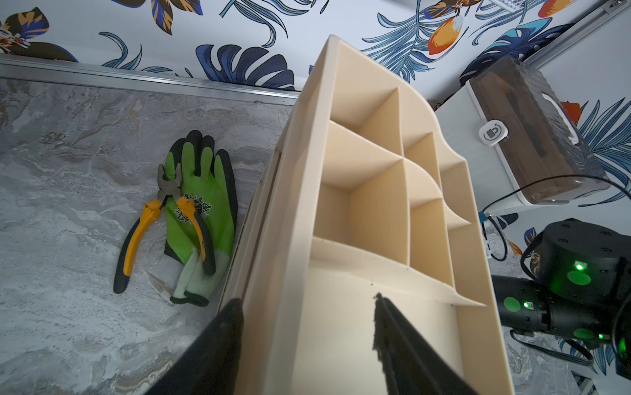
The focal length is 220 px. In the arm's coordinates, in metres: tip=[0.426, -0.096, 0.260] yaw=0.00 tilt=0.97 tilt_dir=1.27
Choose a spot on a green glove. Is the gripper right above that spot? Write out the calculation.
Green glove: at (201, 205)
Going straight down, the gripper lands at: (237, 302)
Gap right in the image ≈ -0.066 m
Gap up in the image ≈ 0.119 m
Image right, in the arm's axes = (cos(yaw), sin(yaw)) = (cos(0.00), sin(0.00)) = (1.000, 0.000)
Image up, in the arm's axes = (-sin(yaw), cos(yaw)) = (0.000, 1.000)
Move = gap right × image right + gap up × image up = -0.066 × (1.000, 0.000) + 0.119 × (0.000, 1.000) = (-0.066, 0.119) m
Target = tip + move = (0.426, -0.096) + (-0.066, 0.119) = (0.360, 0.023) m
Length of the move = √((-0.066)² + 0.119²) = 0.136 m
Lined up (within 0.02 m)? 0.136 ≥ 0.02, so no
